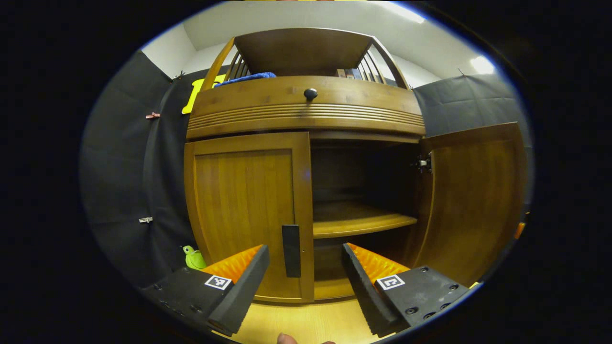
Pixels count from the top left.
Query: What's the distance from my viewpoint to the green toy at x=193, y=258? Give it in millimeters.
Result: 362 mm
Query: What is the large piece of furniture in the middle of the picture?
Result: It is a brown wooden cabinet.
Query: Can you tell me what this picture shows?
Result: A gripper with two dark jaws and orange inner parts is in front of a wooden cabinet that has one door open, with dark material hanging behind it.
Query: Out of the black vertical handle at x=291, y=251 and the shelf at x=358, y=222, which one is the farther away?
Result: the shelf
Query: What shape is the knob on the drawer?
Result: The knob is round.
